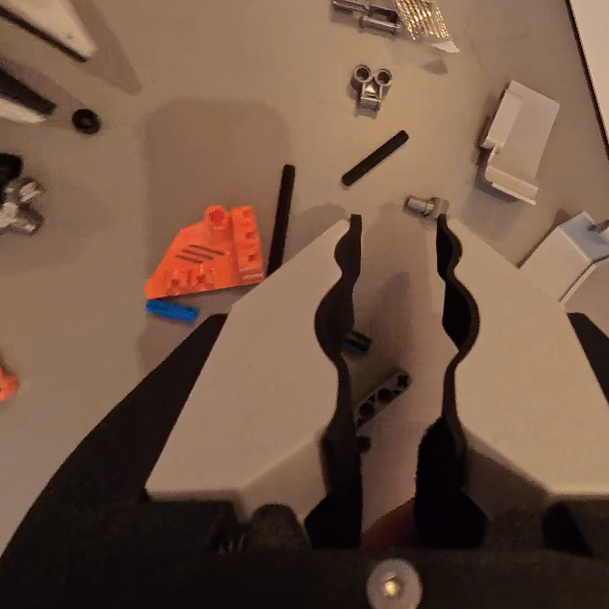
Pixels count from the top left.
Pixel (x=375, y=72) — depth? 6.5 in
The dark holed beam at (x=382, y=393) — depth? 6.8 in
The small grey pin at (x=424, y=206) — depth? 6.7 in
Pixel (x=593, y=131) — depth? 6.9 in
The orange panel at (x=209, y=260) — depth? 6.7 in
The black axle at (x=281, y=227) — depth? 6.7 in
